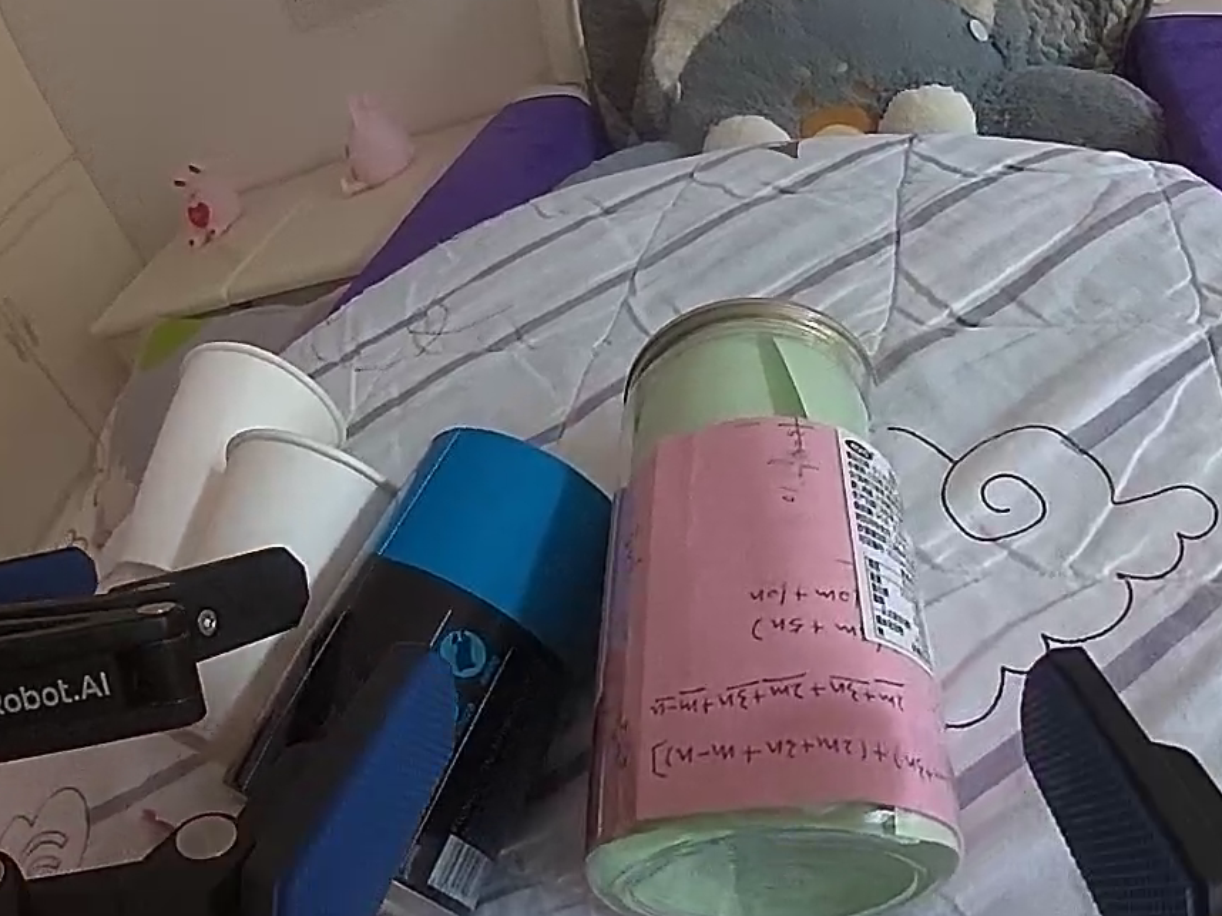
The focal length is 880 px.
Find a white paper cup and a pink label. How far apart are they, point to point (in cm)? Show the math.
White paper cup: pixel (232, 389), depth: about 26.9 cm
Pink label: pixel (762, 653), depth: about 14.0 cm
Difference across the image: about 18.5 cm
Depth difference = 26.9 - 14.0 = 12.9 cm
Total distance = sqrt(difference across the image^2 + depth difference^2) = sqrt(18.5^2 + 12.9^2) = 22.6 cm
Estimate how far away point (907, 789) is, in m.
0.125
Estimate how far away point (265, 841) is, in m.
0.069
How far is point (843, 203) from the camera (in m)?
0.353
